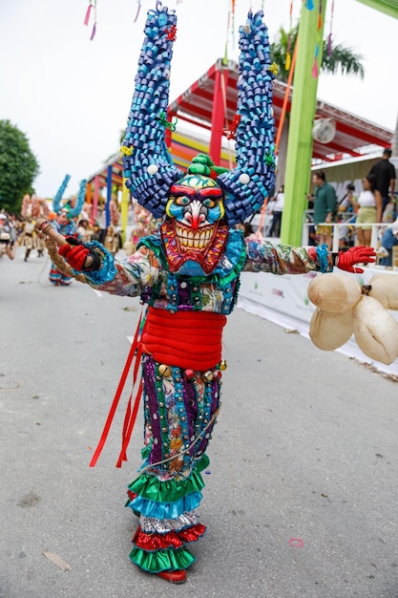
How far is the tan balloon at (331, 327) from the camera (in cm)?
240.4
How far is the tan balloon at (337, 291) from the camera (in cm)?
222.5
